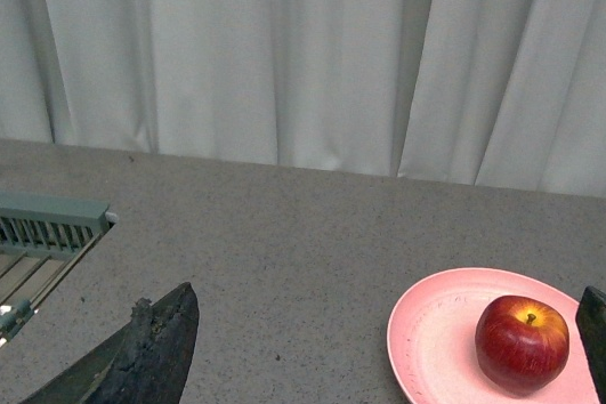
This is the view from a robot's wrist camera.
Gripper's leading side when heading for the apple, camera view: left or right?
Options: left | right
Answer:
right
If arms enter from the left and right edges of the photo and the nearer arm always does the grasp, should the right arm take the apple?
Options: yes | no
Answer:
yes
